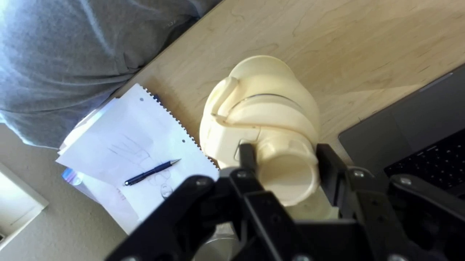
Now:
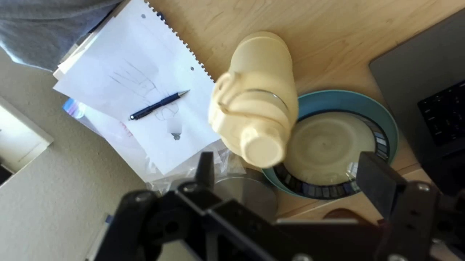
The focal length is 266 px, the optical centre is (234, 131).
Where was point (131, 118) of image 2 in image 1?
[126, 184]
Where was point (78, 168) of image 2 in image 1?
[70, 230]
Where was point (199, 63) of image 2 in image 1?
[190, 137]
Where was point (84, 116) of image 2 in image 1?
[81, 183]
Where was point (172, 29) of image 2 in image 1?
[166, 109]
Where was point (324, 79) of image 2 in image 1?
hidden
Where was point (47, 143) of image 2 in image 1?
[42, 206]
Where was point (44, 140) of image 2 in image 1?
[39, 204]
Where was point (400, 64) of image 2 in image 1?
[365, 137]
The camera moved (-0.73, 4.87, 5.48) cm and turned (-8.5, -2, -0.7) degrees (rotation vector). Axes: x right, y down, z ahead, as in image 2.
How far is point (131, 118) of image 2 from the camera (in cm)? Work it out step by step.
Same point in image 1: (126, 184)
Lens distortion: small
With the camera's turn undone = (126, 184) rotated by (8.5, 2, 0.7) degrees = (138, 142)
Shift in y = 142 - 118 = 24 px
Pixels from centre = 142 - 131 = 11 px
Depth = (focal length * move down - pixels from centre * move ahead) / shift = (266 * 4.87 - 11 * 5.48) / 24 = (1295.42 - 60.28) / 24 = 1235.14 / 24 = 51.5 cm
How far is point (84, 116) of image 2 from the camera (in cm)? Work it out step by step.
Same point in image 1: (81, 183)
Lens distortion: small
With the camera's turn undone = (81, 183) rotated by (8.5, 2, 0.7) degrees = (95, 141)
Shift in y = 141 - 116 = 25 px
Pixels from centre = 141 - 131 = 10 px
Depth = (focal length * move down - pixels from centre * move ahead) / shift = (266 * 4.87 - 10 * 5.48) / 25 = (1295.42 - 54.8) / 25 = 1240.62 / 25 = 49.6 cm
